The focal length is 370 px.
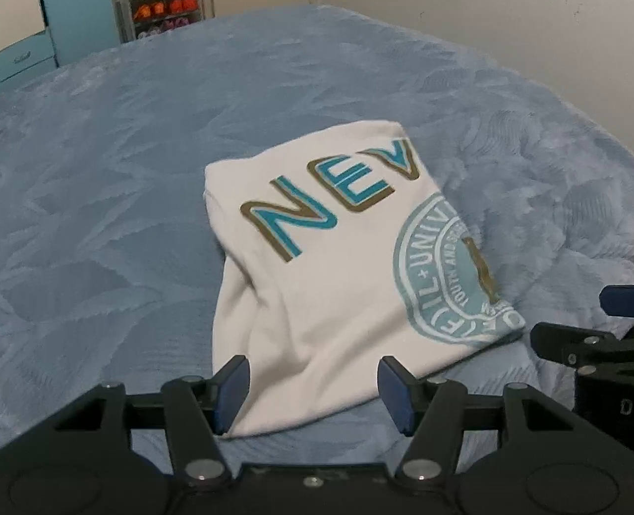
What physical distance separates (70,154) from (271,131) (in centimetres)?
34.6

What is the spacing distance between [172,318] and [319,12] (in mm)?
1045

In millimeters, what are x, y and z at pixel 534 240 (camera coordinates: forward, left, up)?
(330, -221, 20)

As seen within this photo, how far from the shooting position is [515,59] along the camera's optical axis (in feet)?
3.97

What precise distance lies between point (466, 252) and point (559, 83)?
1.30m

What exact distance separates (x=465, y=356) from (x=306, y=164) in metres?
0.24

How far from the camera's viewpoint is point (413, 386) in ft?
0.34

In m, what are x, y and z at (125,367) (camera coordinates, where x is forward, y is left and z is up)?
(0.265, 0.158, -0.089)

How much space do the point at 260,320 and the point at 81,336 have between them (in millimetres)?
178

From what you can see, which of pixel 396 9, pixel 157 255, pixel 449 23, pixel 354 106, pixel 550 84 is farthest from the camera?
pixel 396 9

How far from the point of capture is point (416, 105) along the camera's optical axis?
519 mm

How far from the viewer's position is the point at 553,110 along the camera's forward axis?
50.2 cm

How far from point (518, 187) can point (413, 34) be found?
59.6 centimetres

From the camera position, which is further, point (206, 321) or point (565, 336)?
point (206, 321)

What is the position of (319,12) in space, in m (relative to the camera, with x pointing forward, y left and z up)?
(0.960, -0.009, 0.761)

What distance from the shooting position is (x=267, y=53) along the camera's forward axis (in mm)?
710

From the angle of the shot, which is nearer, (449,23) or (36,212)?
(36,212)

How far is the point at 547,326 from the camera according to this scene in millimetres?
151

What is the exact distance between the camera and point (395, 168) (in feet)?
1.20

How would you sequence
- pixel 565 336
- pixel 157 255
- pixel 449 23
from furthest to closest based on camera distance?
pixel 449 23 > pixel 157 255 > pixel 565 336

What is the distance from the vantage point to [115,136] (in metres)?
0.52

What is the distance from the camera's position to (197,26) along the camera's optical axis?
0.94 metres

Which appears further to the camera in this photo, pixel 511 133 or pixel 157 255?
pixel 511 133
